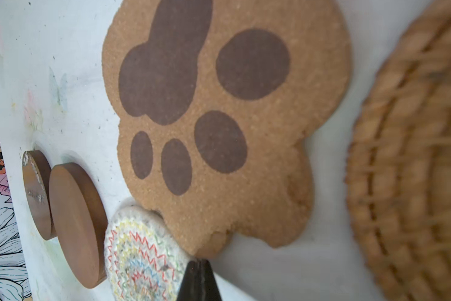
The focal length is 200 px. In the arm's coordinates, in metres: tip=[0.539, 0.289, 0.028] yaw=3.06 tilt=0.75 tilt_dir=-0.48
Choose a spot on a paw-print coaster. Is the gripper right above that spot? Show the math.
Paw-print coaster: pixel (226, 61)
Where the gripper would land: (196, 271)
Error right in the picture ≈ 0.014 m
Error up in the picture ≈ 0.083 m
Picture right, in the arm's axes = (cos(yaw), sin(yaw)) = (cos(3.06), sin(3.06)) = (-0.997, 0.082)
Picture up, in the arm's axes = (-sin(yaw), cos(yaw)) = (-0.082, -0.997)
Move = error right * picture right + error up * picture up = 0.014 * (-0.997, 0.082) + 0.083 * (-0.082, -0.997) = (-0.021, -0.082) m
New position = tip + move = (0.539, 0.289) + (-0.021, -0.082) = (0.518, 0.207) m
Length of the move = sqrt((-0.021)^2 + (-0.082)^2) = 0.085 m
Lined up (within 0.02 m)? 0.085 >= 0.02, so no
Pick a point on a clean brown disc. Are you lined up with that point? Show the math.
Clean brown disc: pixel (80, 222)
Where the gripper would land: (196, 271)
Error right in the picture ≈ -0.121 m
Error up in the picture ≈ -0.017 m (measured in the arm's xy plane; from this camera angle, the point appears above the landing spot)
Picture right, in the arm's axes = (cos(yaw), sin(yaw)) = (cos(3.06), sin(3.06)) = (-0.997, 0.082)
Picture up, in the arm's axes = (-sin(yaw), cos(yaw)) = (-0.082, -0.997)
Move = error right * picture right + error up * picture up = -0.121 * (-0.997, 0.082) + (-0.017) * (-0.082, -0.997) = (0.122, 0.007) m
New position = tip + move = (0.539, 0.289) + (0.122, 0.007) = (0.661, 0.296) m
Length of the move = sqrt(0.122^2 + 0.007^2) = 0.122 m
Lined up (within 0.02 m)? 0.122 >= 0.02, so no
